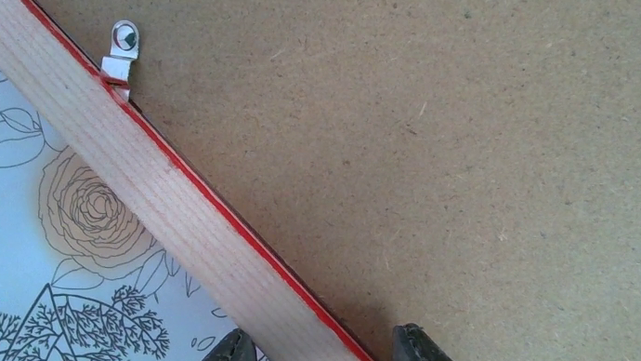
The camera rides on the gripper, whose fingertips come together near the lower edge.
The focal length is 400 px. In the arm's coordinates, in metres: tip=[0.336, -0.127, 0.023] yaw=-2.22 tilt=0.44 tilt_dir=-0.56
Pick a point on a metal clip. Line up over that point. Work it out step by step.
Metal clip: pixel (117, 62)
Going straight down, the gripper lands at: (323, 341)
Offset right in the image ≈ -0.057 m
Offset up in the image ≈ 0.075 m
Image right, in the arm's axes = (cos(yaw), sin(yaw)) = (cos(-2.22), sin(-2.22)) = (-0.605, -0.797)
Image up, in the arm's axes = (-sin(yaw), cos(yaw)) = (0.797, -0.605)
Move = offset right × image right + offset up × image up = -0.057 × (-0.605, -0.797) + 0.075 × (0.797, -0.605) = (0.094, 0.000) m
Goal = tip + move = (0.336, -0.127) + (0.094, 0.000) = (0.430, -0.127) m
Distance to move = √(0.094² + 0.000²) = 0.094 m
Lined up before moving (within 0.02 m)? 0.094 ≥ 0.02, so no
